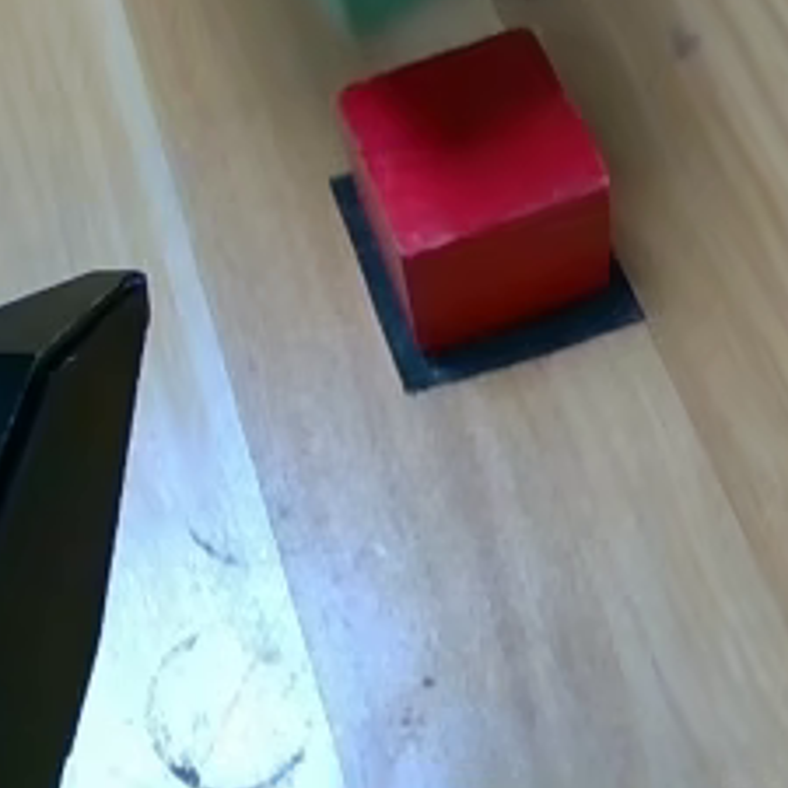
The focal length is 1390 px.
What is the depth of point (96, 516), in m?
0.11
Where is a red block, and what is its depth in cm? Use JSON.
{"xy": [485, 180], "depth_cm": 24.5}
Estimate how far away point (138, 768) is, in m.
0.23
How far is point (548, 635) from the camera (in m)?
0.24
